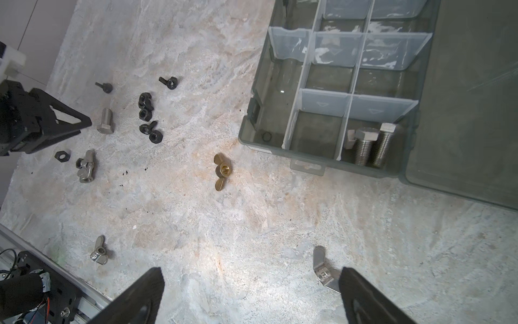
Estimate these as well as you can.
Q: Does the brass wing nut at (224, 170) show up to the left of the hand in the frame? Return a boolean.
A: true
Q: Which way, left or right, should the brass wing nut at (224, 170) be dragged across the image to reach the lid at (463, 159)?
A: right
